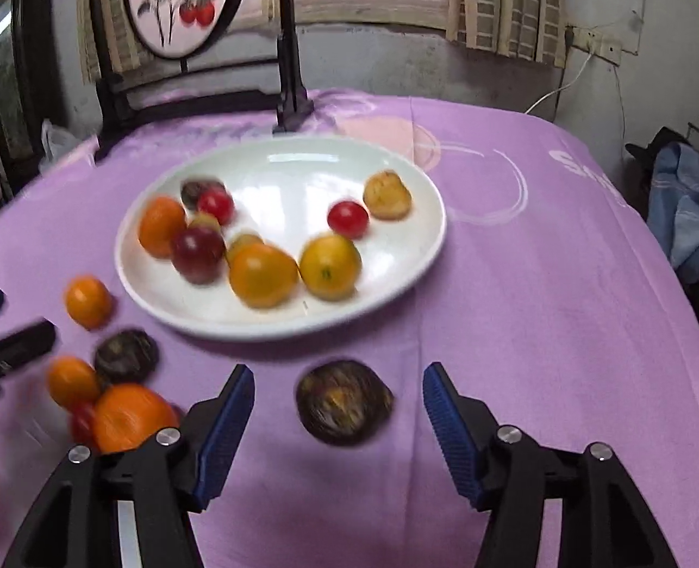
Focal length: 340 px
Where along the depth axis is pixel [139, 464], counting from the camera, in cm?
5.9 cm

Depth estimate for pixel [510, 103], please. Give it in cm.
84.8 cm

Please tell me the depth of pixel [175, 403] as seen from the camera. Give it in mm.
161 mm

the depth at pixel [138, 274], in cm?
20.0 cm

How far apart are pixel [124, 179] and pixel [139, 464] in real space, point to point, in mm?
411 mm

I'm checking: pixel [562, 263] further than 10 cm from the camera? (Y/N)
Y

